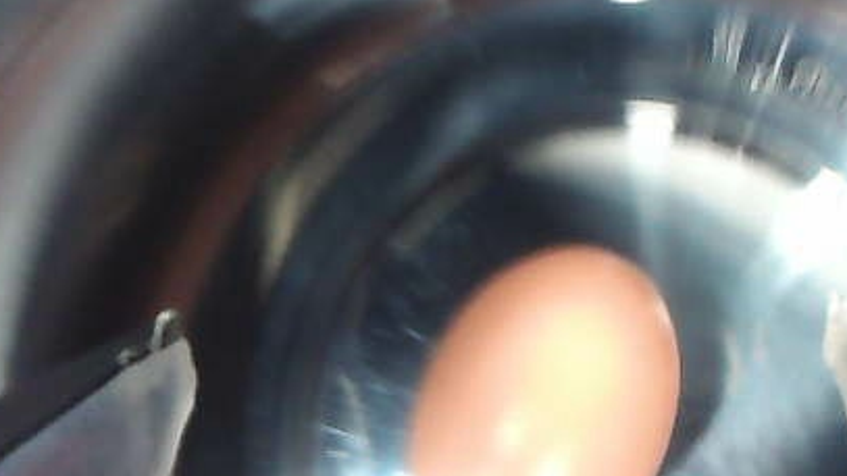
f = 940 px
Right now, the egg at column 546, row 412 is 2 cm from the gripper tips.
